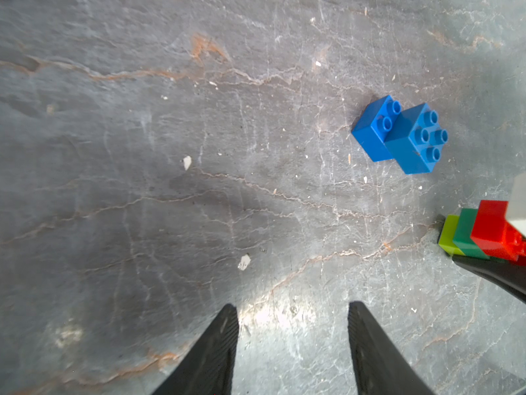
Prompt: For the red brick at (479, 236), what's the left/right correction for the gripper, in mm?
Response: right by 143 mm

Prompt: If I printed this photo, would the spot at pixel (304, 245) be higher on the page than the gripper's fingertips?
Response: yes

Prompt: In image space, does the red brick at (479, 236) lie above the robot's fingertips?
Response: yes

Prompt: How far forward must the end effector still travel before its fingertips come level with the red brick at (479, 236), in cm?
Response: 7.3 cm

